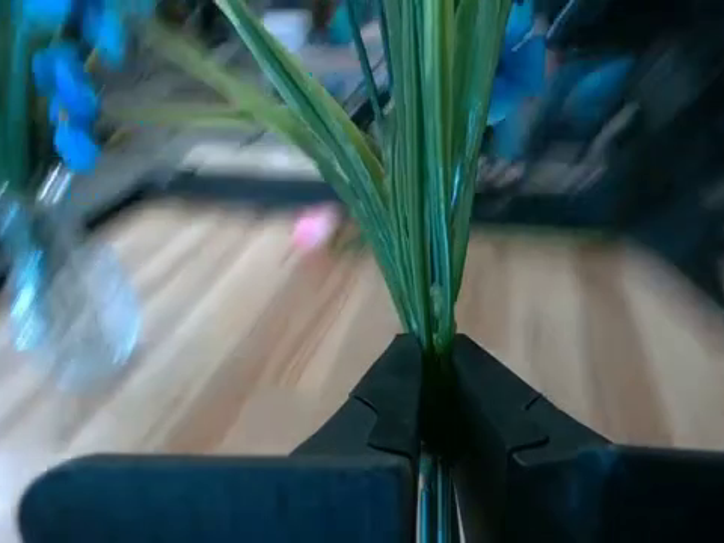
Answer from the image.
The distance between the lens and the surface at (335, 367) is 13.7 in.
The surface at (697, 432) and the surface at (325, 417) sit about 9.0 in from each other.
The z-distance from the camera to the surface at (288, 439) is 11.8 in.
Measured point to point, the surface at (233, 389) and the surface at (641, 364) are 11.2 in apart.
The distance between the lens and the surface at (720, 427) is 11.2 in.
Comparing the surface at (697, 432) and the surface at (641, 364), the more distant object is the surface at (641, 364).
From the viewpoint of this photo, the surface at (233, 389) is 13.3 in away.
